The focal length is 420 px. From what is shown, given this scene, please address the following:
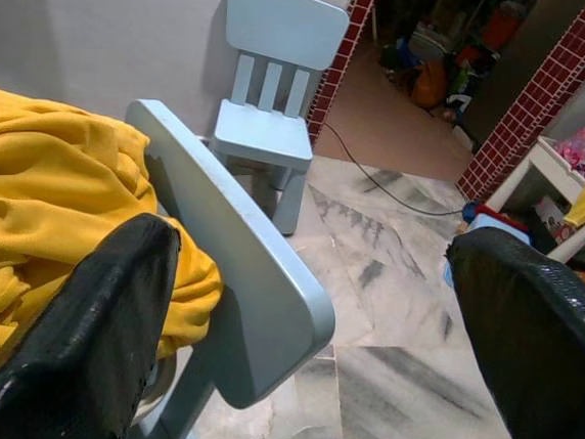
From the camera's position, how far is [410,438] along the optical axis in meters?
0.974

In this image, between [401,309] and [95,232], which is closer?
[95,232]

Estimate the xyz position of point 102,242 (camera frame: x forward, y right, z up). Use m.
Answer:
(0.085, -0.039, -0.005)

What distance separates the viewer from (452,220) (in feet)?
5.557

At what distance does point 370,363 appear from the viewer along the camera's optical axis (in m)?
1.083

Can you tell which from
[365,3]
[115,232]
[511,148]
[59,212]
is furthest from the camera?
[511,148]

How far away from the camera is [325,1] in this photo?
1.236 m

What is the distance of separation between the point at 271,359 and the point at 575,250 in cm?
145.6

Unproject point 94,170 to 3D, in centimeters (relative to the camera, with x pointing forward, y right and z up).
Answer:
(32.9, -15.8, 3.9)

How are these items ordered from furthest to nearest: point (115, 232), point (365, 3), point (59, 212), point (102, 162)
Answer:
point (365, 3), point (102, 162), point (59, 212), point (115, 232)

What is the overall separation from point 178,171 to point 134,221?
0.370m

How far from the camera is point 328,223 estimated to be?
1438mm

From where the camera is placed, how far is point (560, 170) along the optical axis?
153.4 cm

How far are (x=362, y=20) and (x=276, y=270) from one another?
1.133 m

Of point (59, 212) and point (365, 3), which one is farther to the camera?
point (365, 3)

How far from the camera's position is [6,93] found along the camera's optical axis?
1.079 feet

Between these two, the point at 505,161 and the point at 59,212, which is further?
the point at 505,161

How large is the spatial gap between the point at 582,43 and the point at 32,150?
1.778 m

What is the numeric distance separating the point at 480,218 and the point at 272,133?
79.4 cm

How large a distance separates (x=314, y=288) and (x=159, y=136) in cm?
25.6

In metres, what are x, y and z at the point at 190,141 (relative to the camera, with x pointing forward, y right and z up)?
(0.453, -0.111, 0.084)

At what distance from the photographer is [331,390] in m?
0.998

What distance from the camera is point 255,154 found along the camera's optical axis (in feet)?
3.828
